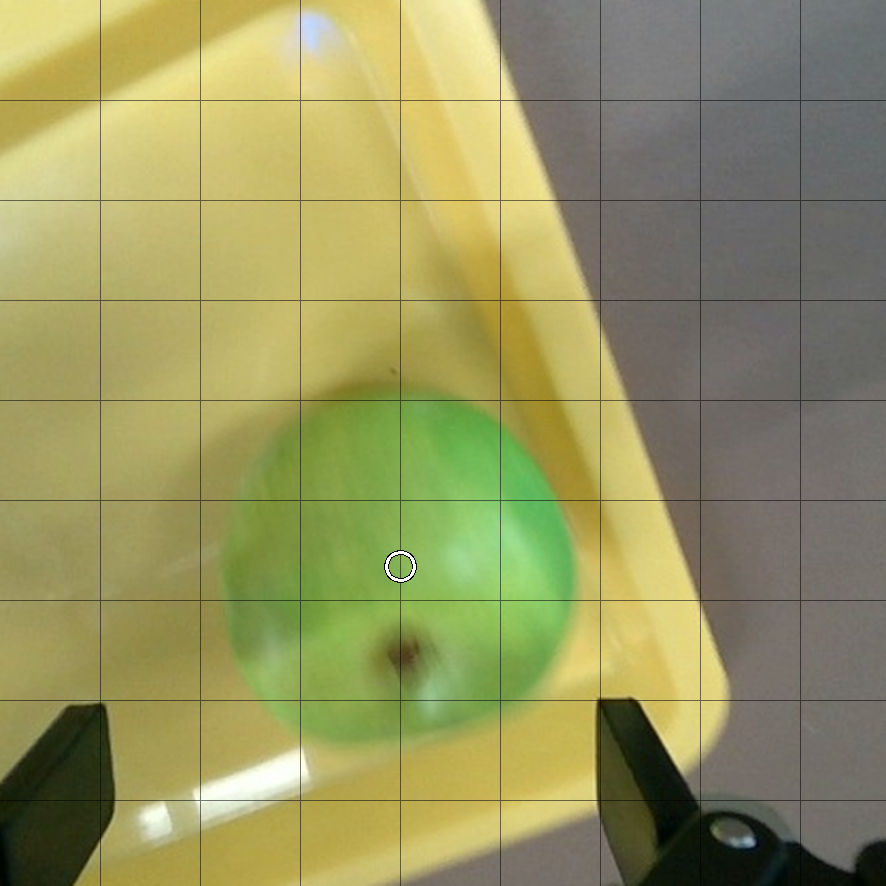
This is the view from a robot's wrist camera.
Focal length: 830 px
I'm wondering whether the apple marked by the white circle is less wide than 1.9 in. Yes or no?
No.
